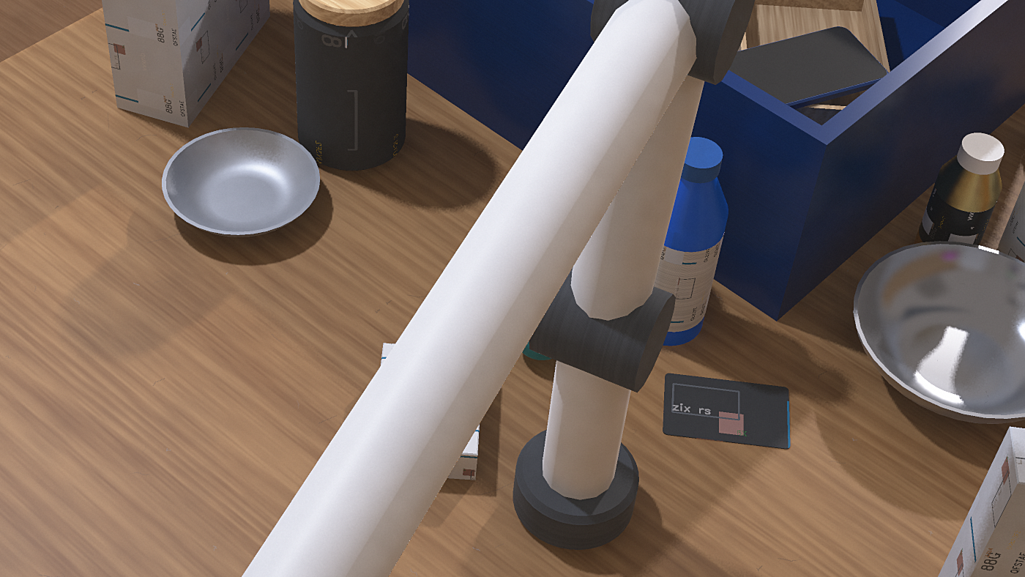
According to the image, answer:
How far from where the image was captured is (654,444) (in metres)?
1.071

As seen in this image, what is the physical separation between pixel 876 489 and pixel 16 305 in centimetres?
59.9

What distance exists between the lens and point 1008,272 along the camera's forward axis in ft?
3.811

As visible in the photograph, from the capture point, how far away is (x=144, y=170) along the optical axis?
1.216 metres

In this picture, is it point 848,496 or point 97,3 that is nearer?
point 848,496

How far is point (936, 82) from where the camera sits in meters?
1.133

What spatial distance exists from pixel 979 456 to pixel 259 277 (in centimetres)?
51.4

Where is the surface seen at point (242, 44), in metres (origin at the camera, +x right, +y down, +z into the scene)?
(-0.220, -0.199, 1.311)

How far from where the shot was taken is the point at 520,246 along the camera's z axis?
0.659 meters

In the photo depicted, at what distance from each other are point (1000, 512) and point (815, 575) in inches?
6.25

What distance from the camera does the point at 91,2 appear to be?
2.400 m

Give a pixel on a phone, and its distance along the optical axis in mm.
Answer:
(810, 67), 1271 mm

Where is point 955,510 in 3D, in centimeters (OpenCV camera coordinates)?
(29.0, 14.5, 105.2)

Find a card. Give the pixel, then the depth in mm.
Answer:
(726, 411), 1094 mm

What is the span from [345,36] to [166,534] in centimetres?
36.8

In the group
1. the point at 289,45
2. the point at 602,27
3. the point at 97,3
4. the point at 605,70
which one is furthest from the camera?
the point at 97,3

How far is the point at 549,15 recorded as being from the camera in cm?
115.4

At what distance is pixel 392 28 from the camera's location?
44.98 inches

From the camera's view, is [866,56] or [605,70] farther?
[866,56]
